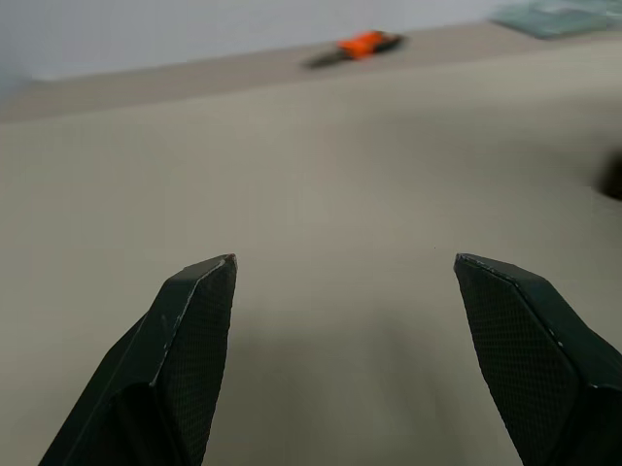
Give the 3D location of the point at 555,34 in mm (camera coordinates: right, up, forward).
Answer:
(320, 262, 495)

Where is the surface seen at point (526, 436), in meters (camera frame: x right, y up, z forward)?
(0.040, -0.037, 0.070)

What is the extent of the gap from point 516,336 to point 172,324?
63 millimetres

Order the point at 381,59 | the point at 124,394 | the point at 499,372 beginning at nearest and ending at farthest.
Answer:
1. the point at 124,394
2. the point at 499,372
3. the point at 381,59

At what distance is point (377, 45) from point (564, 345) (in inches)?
20.21

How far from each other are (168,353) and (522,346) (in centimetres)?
6.3

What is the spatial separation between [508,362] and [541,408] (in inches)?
0.44

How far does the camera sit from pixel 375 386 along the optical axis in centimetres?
10.5

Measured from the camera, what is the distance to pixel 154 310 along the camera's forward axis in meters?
0.068

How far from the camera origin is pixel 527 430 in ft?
0.228

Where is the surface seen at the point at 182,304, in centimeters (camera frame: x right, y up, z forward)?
(-2.3, -1.3, 7.0)

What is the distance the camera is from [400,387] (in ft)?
0.336

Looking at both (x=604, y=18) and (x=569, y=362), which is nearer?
(x=569, y=362)

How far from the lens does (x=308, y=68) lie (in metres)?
0.480

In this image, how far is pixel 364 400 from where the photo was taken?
102 mm

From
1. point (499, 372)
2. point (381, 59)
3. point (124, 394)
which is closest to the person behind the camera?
point (124, 394)

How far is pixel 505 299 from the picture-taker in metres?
0.076

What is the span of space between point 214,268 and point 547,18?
64.0 centimetres

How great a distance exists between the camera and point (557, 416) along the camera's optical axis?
0.202ft

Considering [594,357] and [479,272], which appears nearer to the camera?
[594,357]

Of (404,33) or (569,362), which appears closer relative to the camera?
(569,362)

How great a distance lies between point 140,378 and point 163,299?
1.7 centimetres

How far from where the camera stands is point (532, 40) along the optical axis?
1.588ft
